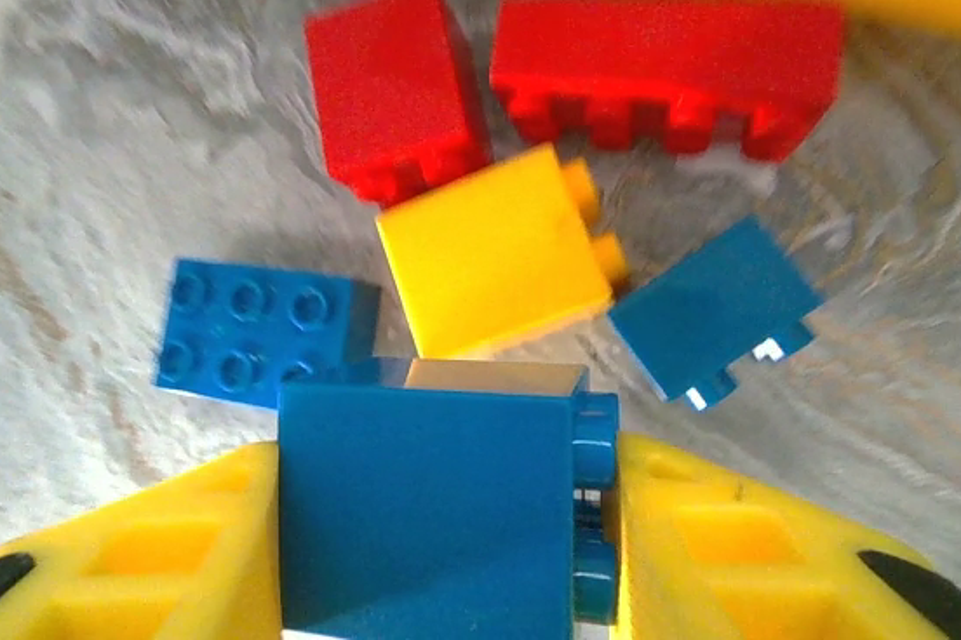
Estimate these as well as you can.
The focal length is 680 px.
Of the blue lego @ column 436, row 522 and the yellow lego @ column 497, row 261, the one sitting further away is the yellow lego.
The real-world width of the yellow lego @ column 497, row 261 is close to 44 mm.
From one end to the other, the blue block @ column 733, row 300 is roughly 31 mm.
